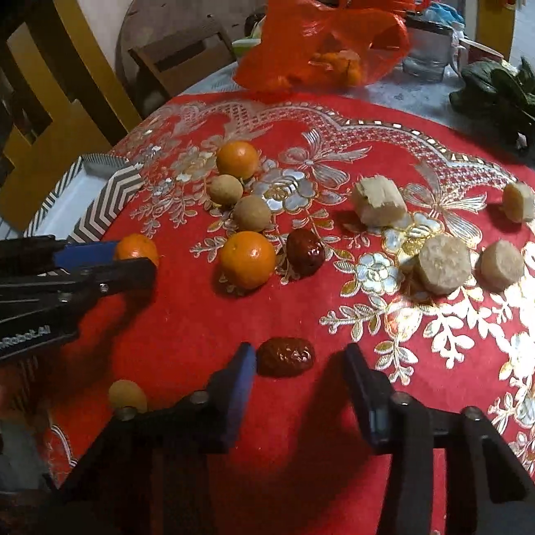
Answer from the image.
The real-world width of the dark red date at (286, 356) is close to 1.1 inches.
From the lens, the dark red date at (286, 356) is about 4.6 inches away.
